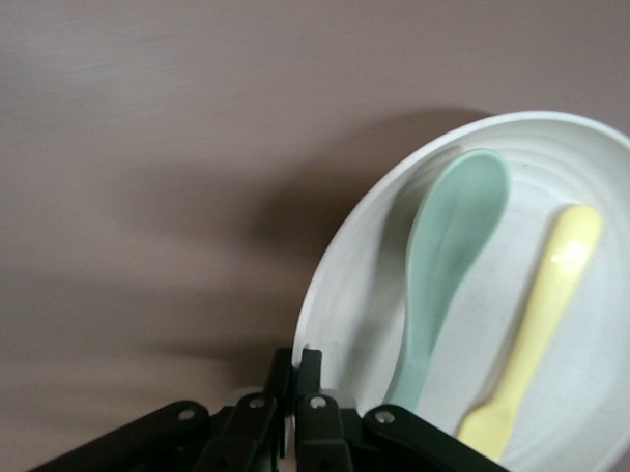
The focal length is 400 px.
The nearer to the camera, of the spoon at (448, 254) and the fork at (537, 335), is the spoon.
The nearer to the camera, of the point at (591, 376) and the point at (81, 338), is the point at (81, 338).
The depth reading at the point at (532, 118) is 16 cm.
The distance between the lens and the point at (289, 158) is 16 cm.
